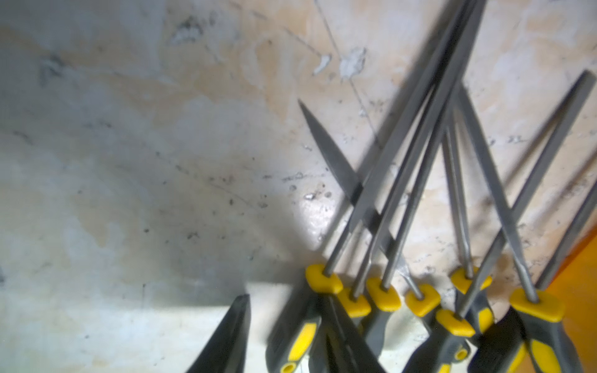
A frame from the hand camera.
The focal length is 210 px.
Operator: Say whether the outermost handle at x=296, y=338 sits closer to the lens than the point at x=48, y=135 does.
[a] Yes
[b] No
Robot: b
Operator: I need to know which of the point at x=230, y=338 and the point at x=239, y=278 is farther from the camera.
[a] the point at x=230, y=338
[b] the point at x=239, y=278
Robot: b
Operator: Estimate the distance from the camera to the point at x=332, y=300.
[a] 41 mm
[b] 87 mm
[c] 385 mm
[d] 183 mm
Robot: b
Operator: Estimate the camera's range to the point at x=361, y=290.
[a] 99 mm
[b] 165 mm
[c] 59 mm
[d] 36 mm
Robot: a
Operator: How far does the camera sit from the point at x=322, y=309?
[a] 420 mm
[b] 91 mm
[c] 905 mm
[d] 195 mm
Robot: b
